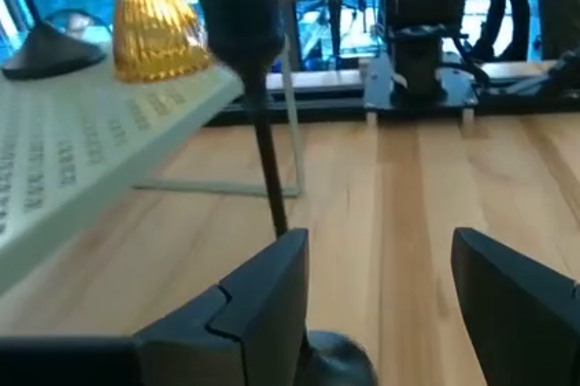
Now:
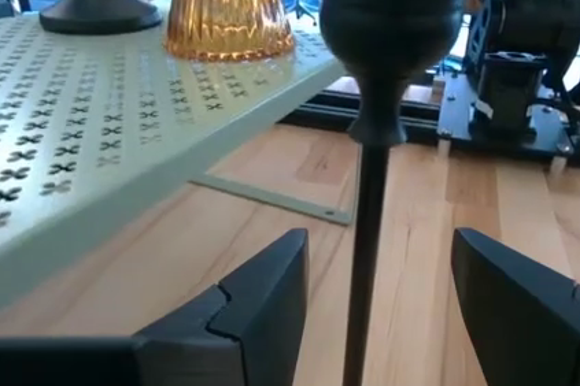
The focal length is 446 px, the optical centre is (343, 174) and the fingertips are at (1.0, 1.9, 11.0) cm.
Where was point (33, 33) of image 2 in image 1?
[0, 84]
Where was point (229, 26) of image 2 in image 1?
[163, 50]
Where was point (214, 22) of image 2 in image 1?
[150, 49]
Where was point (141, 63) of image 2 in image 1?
[98, 93]
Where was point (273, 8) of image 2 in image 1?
[195, 30]
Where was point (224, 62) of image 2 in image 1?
[164, 80]
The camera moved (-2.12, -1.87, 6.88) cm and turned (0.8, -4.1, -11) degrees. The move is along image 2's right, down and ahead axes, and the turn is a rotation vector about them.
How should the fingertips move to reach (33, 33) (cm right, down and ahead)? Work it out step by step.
Match in image 1: (0, 84)
Lens distortion: small
Without the rotation = (0, 84) rotated by (-0.8, 4.1, 11) degrees = (70, 37)
Shift in x = 70 − 33 = 37 px
Pixels from centre = 70 − 343 = -273 px
Depth = (focal length × move right − pixels from centre × move ahead) / shift = (446 × (-2.12) − (-273) × 6.88) / 37 = (-945.52 − (-1878.24)) / 37 = 932.72 / 37 = 25.2 cm
Right of the camera ≈ -17.7 cm
Down from the camera ≈ -8.1 cm
Offset = (right, down, depth) − fingertips = (-17.7, -8.1, 25.2) − (1.0, 1.9, 11.0) = (-18.7, -10.0, 14.2) cm
Between the fingers? no
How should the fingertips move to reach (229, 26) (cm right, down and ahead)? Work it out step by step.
Match in image 1: (163, 50)
Lens distortion: small
Without the rotation = (163, 50) rotated by (-0.8, 4.1, 11) degrees = (225, 31)
Shift in y = 31 − 26 = 5 px, too small to triangulate
Estimated depth ≈ 22.4 cm
Right of the camera = (x − centre x) × depth / focal length = (229 − 343) × 22.4 / 446 = -5.7 cm
Down from the camera = (y − centre y) × depth / focal length = (26 − 174) × 22.4 / 446 = -7.4 cm
Offset = (right, down, depth) − fingertips = (-5.7, -7.4, 22.4) − (1.0, 1.9, 11.0) = (-6.7, -9.3, 11.4) cm
Between the fingers? no
